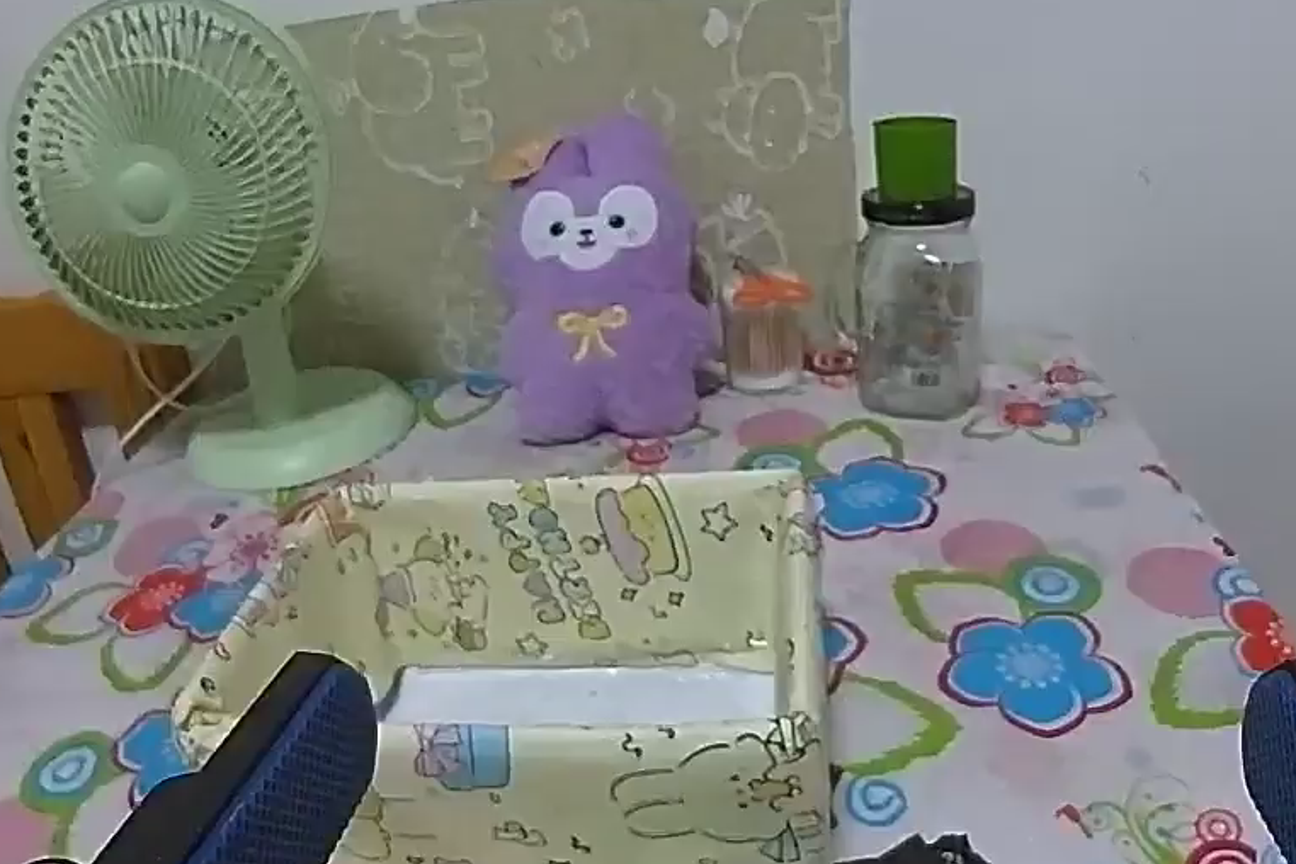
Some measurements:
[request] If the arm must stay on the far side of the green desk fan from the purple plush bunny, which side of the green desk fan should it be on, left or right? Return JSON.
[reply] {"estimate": "left"}
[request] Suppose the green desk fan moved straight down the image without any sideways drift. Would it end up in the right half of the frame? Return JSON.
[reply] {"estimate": "no"}
